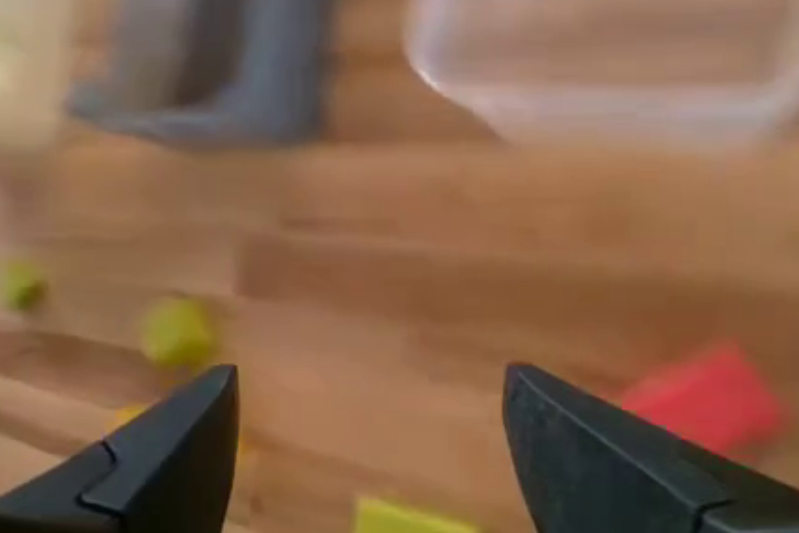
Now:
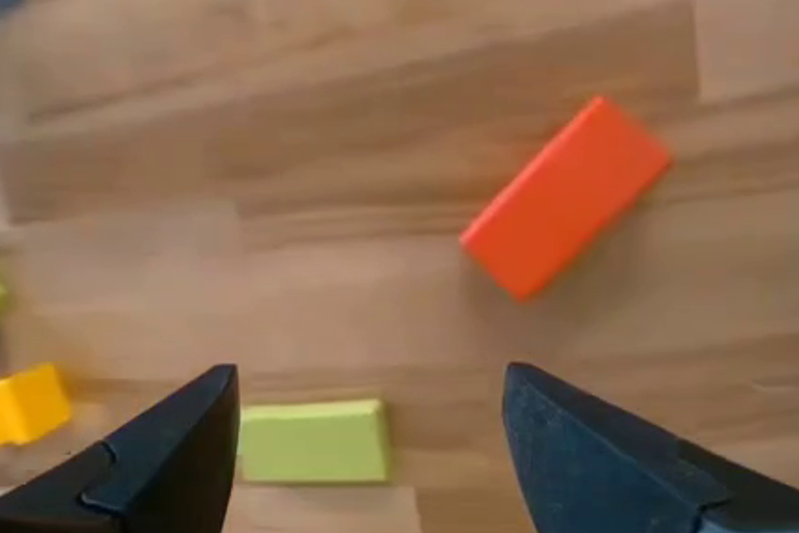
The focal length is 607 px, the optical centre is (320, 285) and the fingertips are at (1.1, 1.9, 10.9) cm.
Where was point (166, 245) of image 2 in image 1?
[347, 347]
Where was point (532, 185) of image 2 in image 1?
[651, 393]
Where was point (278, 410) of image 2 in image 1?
[392, 508]
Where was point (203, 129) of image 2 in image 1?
[405, 271]
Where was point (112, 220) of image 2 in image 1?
[313, 315]
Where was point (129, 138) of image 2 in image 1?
[348, 259]
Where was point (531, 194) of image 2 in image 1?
[650, 400]
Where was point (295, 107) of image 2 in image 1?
[481, 277]
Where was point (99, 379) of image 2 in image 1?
[259, 431]
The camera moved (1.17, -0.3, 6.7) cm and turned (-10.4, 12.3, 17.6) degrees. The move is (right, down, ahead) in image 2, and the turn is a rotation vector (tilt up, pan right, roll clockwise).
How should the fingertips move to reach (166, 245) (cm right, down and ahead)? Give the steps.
Match in image 1: (347, 347)
Lens distortion: small
Corrected for the turn = (347, 347) rotated by (10.4, -12.3, -17.6) degrees = (218, 247)
Disparity in x = 218 − 166 = 52 px
Pixels from centre = 218 − 320 = -102 px
Depth = (focal length × move right − pixels from centre × move ahead) ÷ disparity = (607 × 1.17 − (-102) × 6.7) ÷ 52 = (710.19 − (-683.4)) ÷ 52 = 1393.59 ÷ 52 = 26.8 cm
Right of the camera = (x − centre x) × depth ÷ focal length = (166 − 320) × 26.8 ÷ 607 = -6.8 cm
Down from the camera = (y − centre y) × depth ÷ focal length = (245 − 285) × 26.8 ÷ 607 = -1.8 cm
From the fingertips = (right, down, depth) − fingertips = (-6.8, -1.8, 26.8) − (1.1, 1.9, 10.9) = (-7.9, -3.7, 15.9) cm
Between the fingers? no
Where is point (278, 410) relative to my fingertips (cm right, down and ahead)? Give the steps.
Match in image 1: (392, 508)
Lens distortion: small
Corrected for the turn = (392, 508) rotated by (10.4, -12.3, -17.6) degrees = (307, 378)
Disparity in y = 378 − 410 = -32 px
Pixels from centre = 378 − 285 = 93 px
Depth = (focal length × move down − pixels from centre × move ahead) ÷ disparity = (607 × (-0.3) − 93 × 6.7) ÷ (-32) = (-182.1 − 623.1) ÷ (-32) = -805.2 ÷ (-32) = 25.2 cm
Right of the camera = (x − centre x) × depth ÷ focal length = (278 − 320) × 25.2 ÷ 607 = -1.7 cm
Down from the camera = (y − centre y) × depth ÷ focal length = (410 − 285) × 25.2 ÷ 607 = 5.2 cm
From the fingertips = (right, down, depth) − fingertips = (-1.7, 5.2, 25.2) − (1.1, 1.9, 10.9) = (-2.8, 3.3, 14.3) cm
Between the fingers? no
